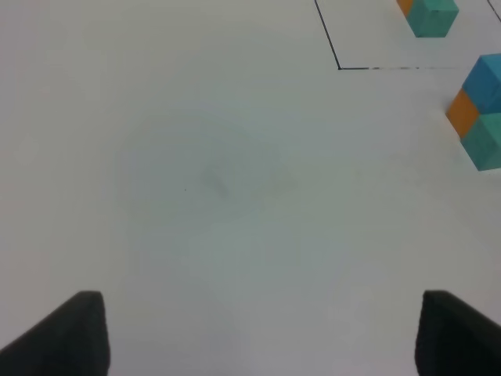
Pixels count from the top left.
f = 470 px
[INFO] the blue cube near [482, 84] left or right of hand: right
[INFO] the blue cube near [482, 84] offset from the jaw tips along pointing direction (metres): 0.350
